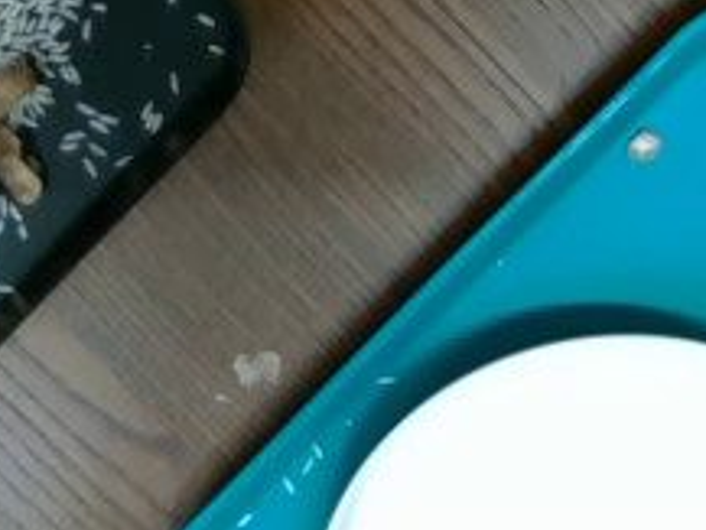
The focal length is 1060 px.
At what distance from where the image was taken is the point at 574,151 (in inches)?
12.07

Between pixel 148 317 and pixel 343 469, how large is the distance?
7.9cm

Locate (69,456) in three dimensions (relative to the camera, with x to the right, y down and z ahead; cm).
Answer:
(-9.3, 6.2, 35.0)

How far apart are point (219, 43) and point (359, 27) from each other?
0.042 metres

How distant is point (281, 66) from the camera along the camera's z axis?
315 millimetres

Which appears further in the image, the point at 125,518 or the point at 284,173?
the point at 125,518

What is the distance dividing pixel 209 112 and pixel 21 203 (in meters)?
0.066

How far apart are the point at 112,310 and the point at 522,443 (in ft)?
0.442

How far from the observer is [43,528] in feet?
1.172

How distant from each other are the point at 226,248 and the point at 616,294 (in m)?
0.121

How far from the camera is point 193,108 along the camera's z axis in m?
0.316

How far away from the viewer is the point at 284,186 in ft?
1.064

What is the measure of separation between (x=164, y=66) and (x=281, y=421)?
0.119 metres

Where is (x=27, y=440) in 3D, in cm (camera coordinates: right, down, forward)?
(-10.6, 5.7, 34.9)

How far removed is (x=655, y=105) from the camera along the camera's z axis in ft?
1.025

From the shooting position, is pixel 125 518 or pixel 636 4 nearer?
pixel 636 4

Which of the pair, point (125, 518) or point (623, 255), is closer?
point (623, 255)

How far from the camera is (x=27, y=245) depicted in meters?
0.328

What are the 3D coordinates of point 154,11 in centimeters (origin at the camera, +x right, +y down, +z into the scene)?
(-5.9, -7.6, 30.7)

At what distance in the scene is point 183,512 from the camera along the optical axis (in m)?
0.355

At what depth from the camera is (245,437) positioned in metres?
0.347
